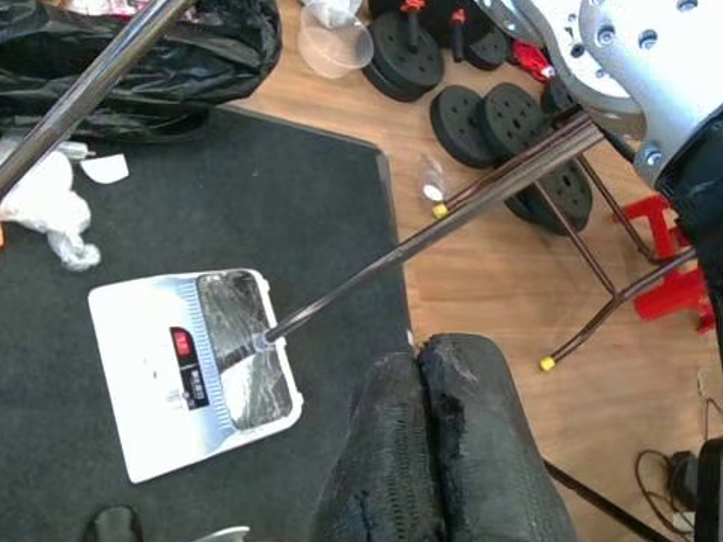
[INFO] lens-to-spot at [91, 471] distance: 72.9 centimetres
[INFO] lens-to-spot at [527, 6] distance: 20.8 centimetres
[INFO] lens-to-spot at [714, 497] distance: 83.9 centimetres
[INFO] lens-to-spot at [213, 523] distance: 78.0 centimetres
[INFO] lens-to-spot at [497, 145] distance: 131.5 centimetres
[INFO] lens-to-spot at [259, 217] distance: 97.1 centimetres
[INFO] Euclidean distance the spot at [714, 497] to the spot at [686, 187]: 83.8 centimetres
